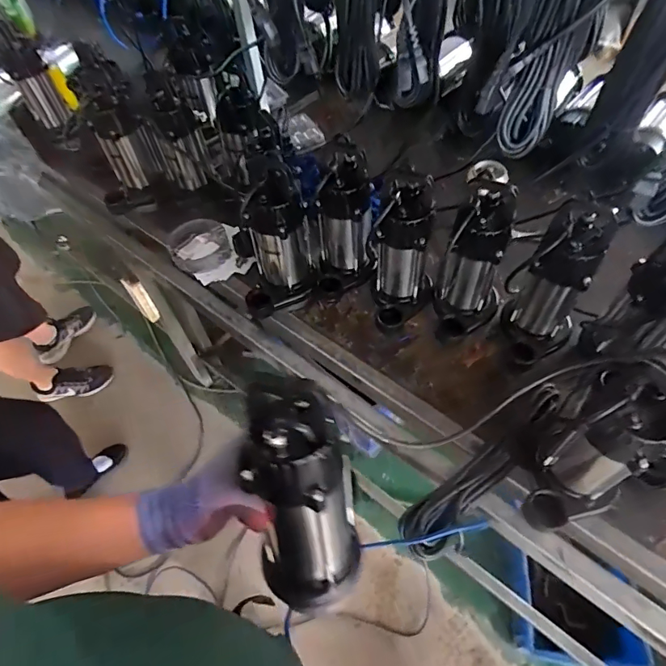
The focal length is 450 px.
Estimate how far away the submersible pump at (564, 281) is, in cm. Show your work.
Endpoints: (588, 198), (515, 363)
Actual size: about 29.8 cm
Size in the image = sqrt((588 - 515)^2 + (363 - 198)^2) = 180 px
Distance from the camera = focal length * actual size / size in the image = 450 * 29.8 / 180 = 74.5 cm
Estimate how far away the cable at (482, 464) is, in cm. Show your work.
Endpoints: (409, 541), (559, 392)
Actual size: about 33.4 cm
Size in the image = sqrt((559 - 409)^2 + (541 - 392)^2) = 211 px
Distance from the camera = focal length * actual size / size in the image = 450 * 33.4 / 211 = 71.2 cm
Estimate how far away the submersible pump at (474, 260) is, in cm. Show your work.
Endpoints: (489, 181), (458, 337)
Actual size: about 27.3 cm
Size in the image = sqrt((489 - 458)^2 + (337 - 181)^2) = 159 px
Distance from the camera = focal length * actual size / size in the image = 450 * 27.3 / 159 = 77.3 cm
